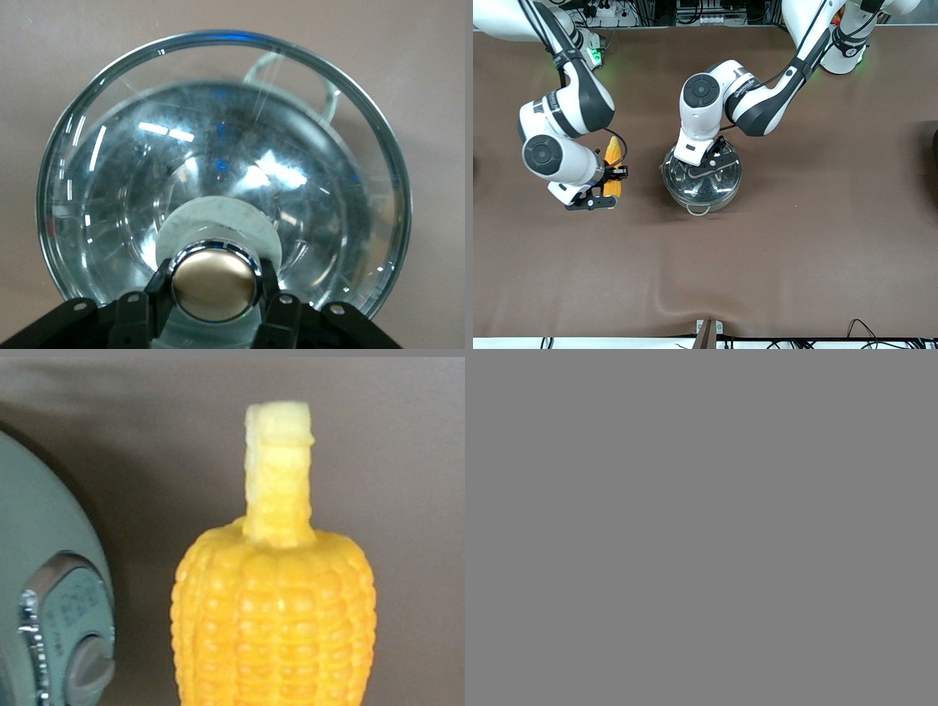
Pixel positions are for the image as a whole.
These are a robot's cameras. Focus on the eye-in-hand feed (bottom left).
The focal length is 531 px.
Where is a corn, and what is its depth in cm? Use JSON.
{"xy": [275, 647], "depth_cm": 10.9}
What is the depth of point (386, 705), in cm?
38.2
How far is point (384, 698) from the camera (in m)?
0.38
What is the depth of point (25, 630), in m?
0.25
